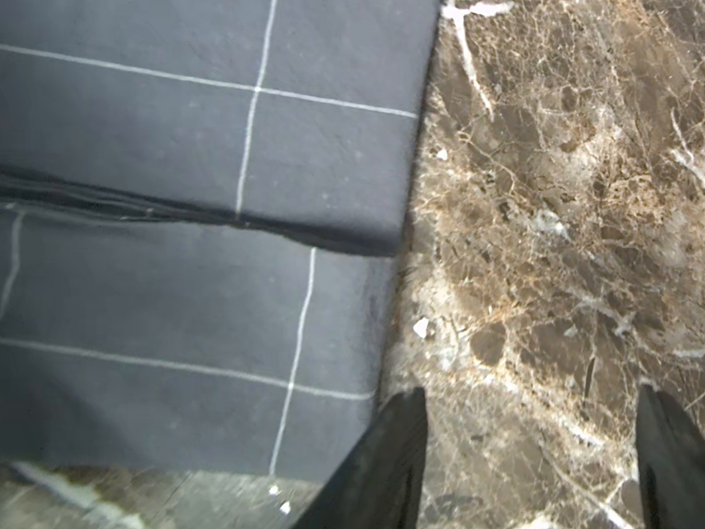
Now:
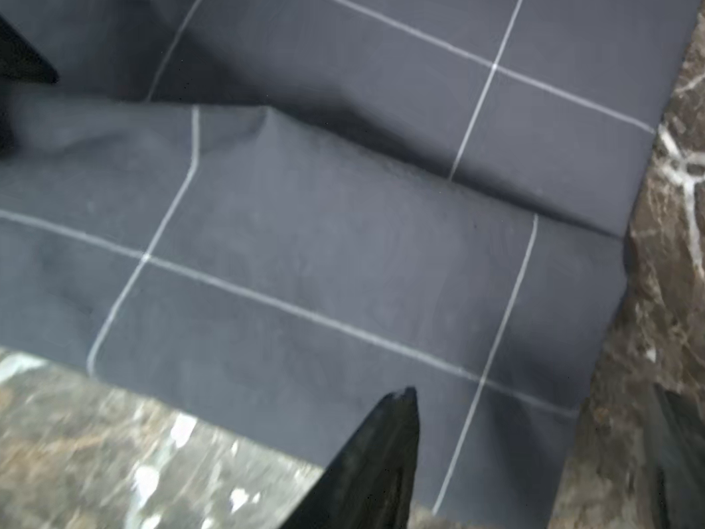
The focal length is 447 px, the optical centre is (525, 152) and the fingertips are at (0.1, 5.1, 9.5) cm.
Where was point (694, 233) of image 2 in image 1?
[467, 56]
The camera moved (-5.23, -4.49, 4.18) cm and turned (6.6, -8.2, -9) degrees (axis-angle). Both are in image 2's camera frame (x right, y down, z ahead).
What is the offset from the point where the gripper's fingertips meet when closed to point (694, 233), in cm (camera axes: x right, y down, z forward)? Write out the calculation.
In image 1: (467, 56)
Lens distortion: small
Corrected for the turn = (467, 56) rotated by (-6.6, 8.2, 9) degrees = (543, 106)
Disparity in x = 543 - 694 = -151 px
Pixels from centre = 543 - 525 = 18 px
Depth = (focal length × move right - pixels from centre × move ahead) / disparity = (447 × (-5.23) - 18 × 4.18) / (-151) = (-2337.81 - 75.24) / (-151) = -2413.05 / (-151) = 16.0 cm
Right of the camera ≈ 6.1 cm
Down from the camera ≈ 2.7 cm
From the fingertips = (right, down, depth) - fingertips = (6.1, 2.7, 16.0) - (0.1, 5.1, 9.5) = (6.0, -2.4, 6.5) cm
Would the fingertips close on that exact spot? no
